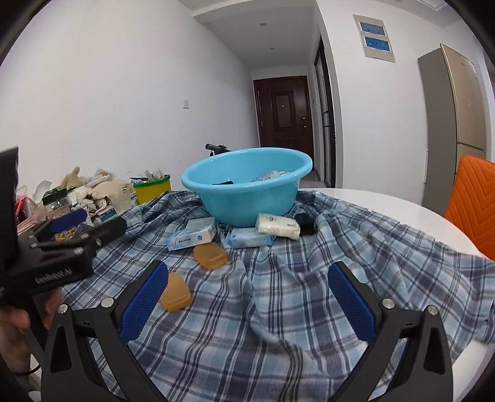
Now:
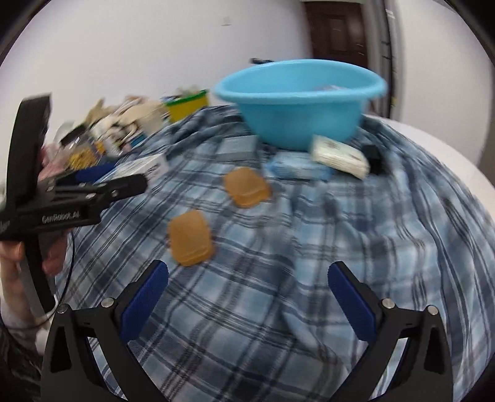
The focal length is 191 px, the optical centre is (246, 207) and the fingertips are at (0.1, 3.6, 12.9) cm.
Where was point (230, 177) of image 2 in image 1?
[197, 250]
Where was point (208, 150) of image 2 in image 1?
[176, 229]
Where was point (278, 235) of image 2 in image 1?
[239, 282]
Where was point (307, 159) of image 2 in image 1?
[255, 232]
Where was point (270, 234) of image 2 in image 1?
[233, 283]
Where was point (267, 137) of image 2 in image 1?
[222, 218]
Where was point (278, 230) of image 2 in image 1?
[239, 279]
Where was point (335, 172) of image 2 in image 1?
[275, 238]
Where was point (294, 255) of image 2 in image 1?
[252, 293]
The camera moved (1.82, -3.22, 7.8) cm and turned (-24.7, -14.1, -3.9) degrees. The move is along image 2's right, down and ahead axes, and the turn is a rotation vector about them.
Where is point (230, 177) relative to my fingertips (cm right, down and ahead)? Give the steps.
In image 1: (197, 250)
Lens distortion: too large to triangulate
Depth ~ 24.7 cm
Right of the camera = (x - centre x) * depth / focal length = (230 - 246) * 24.7 / 191 = -2.1 cm
Down from the camera = (y - centre y) * depth / focal length = (177 - 207) * 24.7 / 191 = -3.9 cm
From the fingertips = (right, down, depth) - fingertips = (-2.1, -3.9, 24.7) - (0.1, 3.6, 12.9) = (-2.2, -7.5, 11.8) cm
Between the fingers? no
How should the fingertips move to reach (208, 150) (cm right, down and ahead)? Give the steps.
In image 1: (176, 229)
Lens distortion: too large to triangulate
Depth ~ 33.9 cm
Right of the camera ~ -7.0 cm
Down from the camera ~ -10.6 cm
From the fingertips = (right, down, depth) - fingertips = (-7.0, -10.6, 33.9) - (0.1, 3.6, 12.9) = (-7.1, -14.2, 21.0) cm
Between the fingers? no
